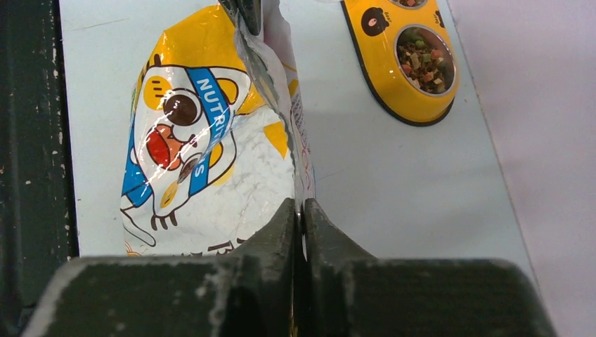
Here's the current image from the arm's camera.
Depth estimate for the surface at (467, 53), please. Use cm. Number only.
66
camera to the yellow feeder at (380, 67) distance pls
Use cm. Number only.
50
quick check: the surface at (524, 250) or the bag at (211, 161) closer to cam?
bag at (211, 161)
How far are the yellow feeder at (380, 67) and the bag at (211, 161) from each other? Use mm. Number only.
404
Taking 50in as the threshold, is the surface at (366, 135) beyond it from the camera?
No
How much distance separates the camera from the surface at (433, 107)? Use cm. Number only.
53
